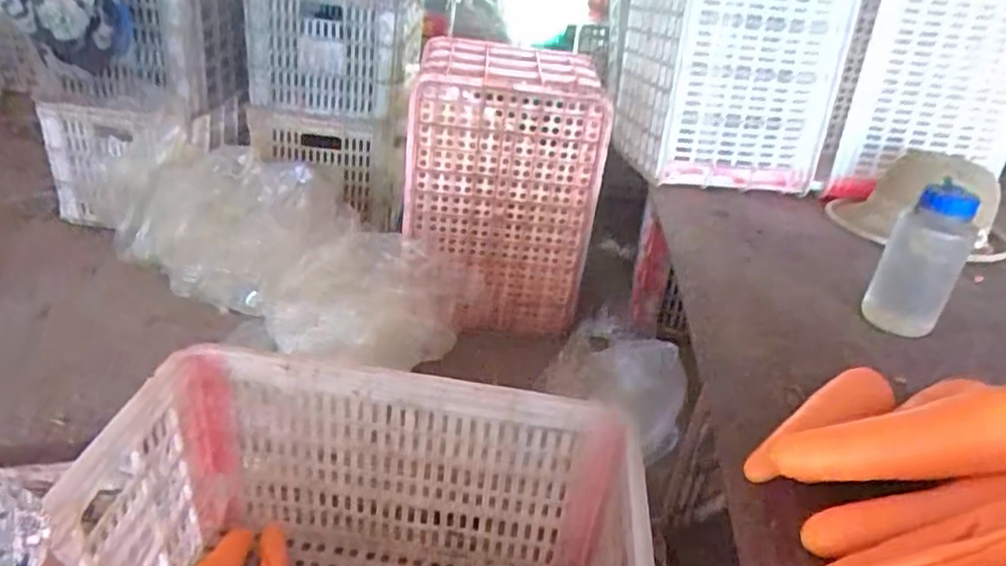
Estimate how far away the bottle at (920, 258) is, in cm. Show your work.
Endpoints: (958, 185), (887, 332)
Physical size ≈ 18.9 cm
Size in the image = √((958 − 887)² + (332 − 185)²) = 163 px
Focal length ≈ 690 px
Distance from the camera = focal length × physical size ÷ size in the image = 690 × 18.9 ÷ 163 = 80.0 cm
